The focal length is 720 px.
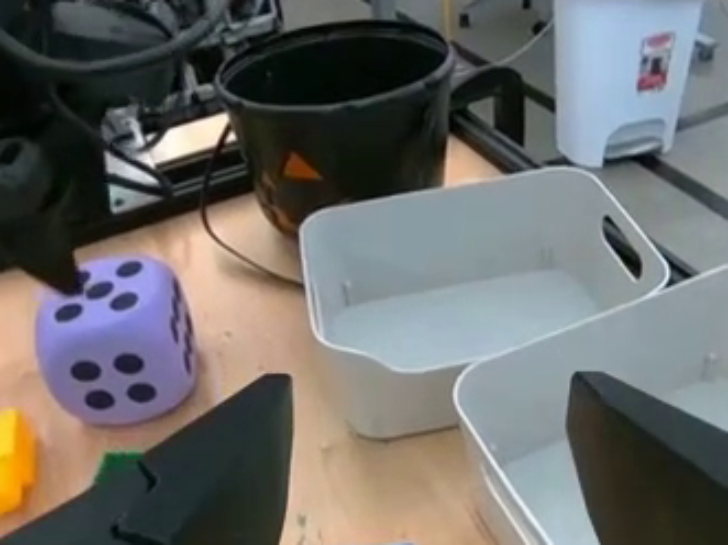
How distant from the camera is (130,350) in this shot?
0.407 meters

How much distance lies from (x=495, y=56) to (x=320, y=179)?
2654mm

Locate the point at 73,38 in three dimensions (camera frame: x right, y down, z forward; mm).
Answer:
(-129, -104, 315)

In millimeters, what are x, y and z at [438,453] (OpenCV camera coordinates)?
(42, 102, 401)

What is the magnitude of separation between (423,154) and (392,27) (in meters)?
0.137

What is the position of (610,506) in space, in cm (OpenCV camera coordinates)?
(3.1, 3.0, 9.0)

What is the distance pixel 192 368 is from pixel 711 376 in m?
0.315

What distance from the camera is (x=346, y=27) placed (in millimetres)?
598

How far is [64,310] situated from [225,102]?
18.0 cm

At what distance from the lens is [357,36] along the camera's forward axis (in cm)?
59.1

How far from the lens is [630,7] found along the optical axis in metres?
1.873

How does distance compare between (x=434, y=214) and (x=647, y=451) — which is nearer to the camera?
(x=647, y=451)

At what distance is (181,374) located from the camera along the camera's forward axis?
0.437 m

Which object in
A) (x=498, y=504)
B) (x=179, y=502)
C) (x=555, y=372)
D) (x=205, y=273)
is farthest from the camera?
(x=205, y=273)

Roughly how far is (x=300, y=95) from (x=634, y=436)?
556 millimetres

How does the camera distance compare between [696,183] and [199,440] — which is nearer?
[199,440]

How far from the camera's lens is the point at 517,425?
0.368 m

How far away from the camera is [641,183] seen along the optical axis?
211.8cm

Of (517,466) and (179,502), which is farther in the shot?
(517,466)

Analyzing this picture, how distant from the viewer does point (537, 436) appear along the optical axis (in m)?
0.380

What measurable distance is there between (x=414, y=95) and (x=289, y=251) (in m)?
0.172

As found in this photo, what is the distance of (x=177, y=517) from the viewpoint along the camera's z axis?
2.42 inches

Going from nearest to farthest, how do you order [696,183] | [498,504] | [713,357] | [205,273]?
[498,504]
[713,357]
[205,273]
[696,183]
